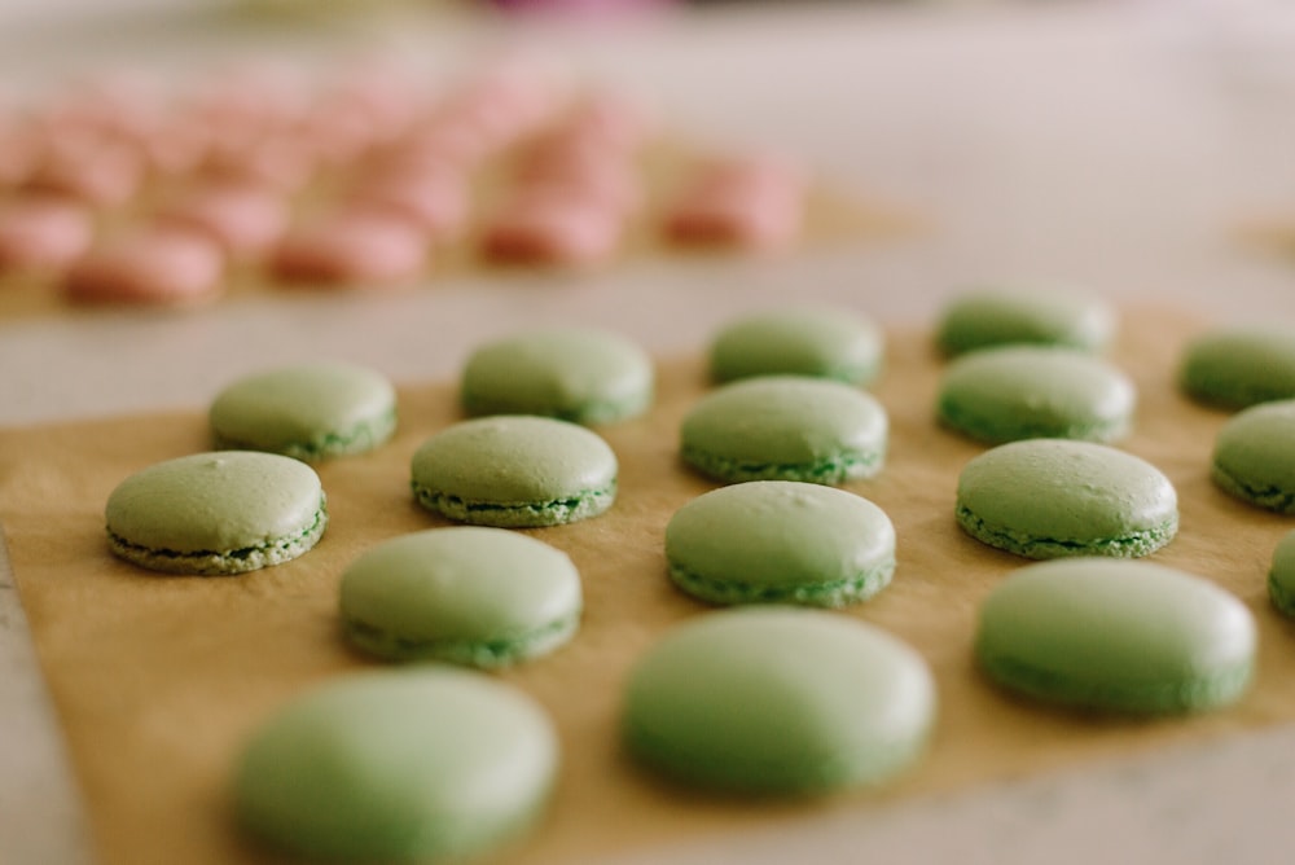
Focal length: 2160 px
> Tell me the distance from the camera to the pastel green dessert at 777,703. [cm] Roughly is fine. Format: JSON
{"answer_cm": 33}
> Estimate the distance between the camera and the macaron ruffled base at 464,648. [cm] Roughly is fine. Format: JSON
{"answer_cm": 36}
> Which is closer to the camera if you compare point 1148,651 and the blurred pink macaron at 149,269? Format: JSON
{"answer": "point 1148,651"}
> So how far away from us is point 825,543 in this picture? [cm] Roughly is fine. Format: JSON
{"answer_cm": 38}
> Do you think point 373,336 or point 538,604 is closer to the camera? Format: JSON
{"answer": "point 538,604"}
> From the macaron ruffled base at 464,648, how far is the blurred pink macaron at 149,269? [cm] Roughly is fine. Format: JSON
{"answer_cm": 26}
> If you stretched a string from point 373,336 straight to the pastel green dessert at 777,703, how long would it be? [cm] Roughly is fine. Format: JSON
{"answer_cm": 26}
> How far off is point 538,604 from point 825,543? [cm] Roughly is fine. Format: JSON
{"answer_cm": 5}
